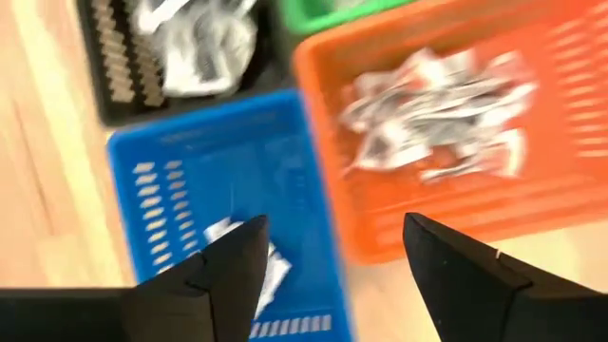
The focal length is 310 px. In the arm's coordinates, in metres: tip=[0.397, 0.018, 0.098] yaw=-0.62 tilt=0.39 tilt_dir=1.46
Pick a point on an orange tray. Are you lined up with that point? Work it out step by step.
Orange tray: at (432, 100)
Spot straight below the gripper: (344, 209)
Gap right in the picture ≈ 0.045 m
Gap up in the picture ≈ 0.057 m
Picture right, in the arm's axes = (cos(yaw), sin(yaw)) = (cos(-0.62), sin(-0.62)) = (0.814, -0.581)
Picture up, in the arm's axes = (-sin(yaw), cos(yaw)) = (0.581, 0.814)
Move = gap right * picture right + gap up * picture up = 0.045 * (0.814, -0.581) + 0.057 * (0.581, 0.814) = (0.070, 0.020) m
Target = tip + move = (0.397, 0.018) + (0.070, 0.020) = (0.467, 0.038) m
Length of the move = sqrt(0.070^2 + 0.020^2) = 0.073 m
Lined up (within 0.02 m)? 0.073 >= 0.02, so no
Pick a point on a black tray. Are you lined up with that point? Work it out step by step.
Black tray: at (194, 38)
Spot straight below the gripper: (344, 209)
Gap right in the picture ≈ -0.092 m
Gap up in the picture ≈ 0.098 m
Picture right, in the arm's axes = (cos(yaw), sin(yaw)) = (cos(-0.62), sin(-0.62)) = (0.814, -0.581)
Picture up, in the arm's axes = (-sin(yaw), cos(yaw)) = (0.581, 0.814)
Move = gap right * picture right + gap up * picture up = -0.092 * (0.814, -0.581) + 0.098 * (0.581, 0.814) = (-0.018, 0.133) m
Target = tip + move = (0.397, 0.018) + (-0.018, 0.133) = (0.379, 0.151) m
Length of the move = sqrt((-0.018)^2 + 0.133^2) = 0.134 m
Lined up (within 0.02 m)? 0.134 >= 0.02, so no
